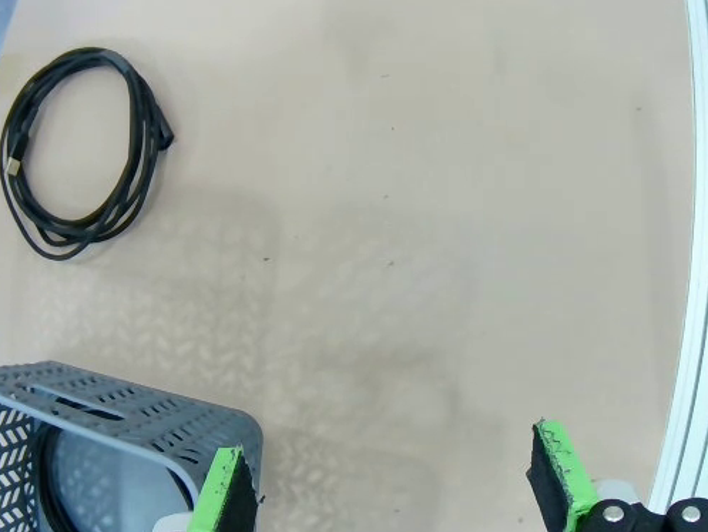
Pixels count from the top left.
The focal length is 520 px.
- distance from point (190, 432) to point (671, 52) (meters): 0.414
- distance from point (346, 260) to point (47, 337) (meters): 0.249
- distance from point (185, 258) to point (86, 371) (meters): 0.120
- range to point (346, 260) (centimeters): 33.3
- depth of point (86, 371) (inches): 13.8
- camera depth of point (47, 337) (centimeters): 36.0
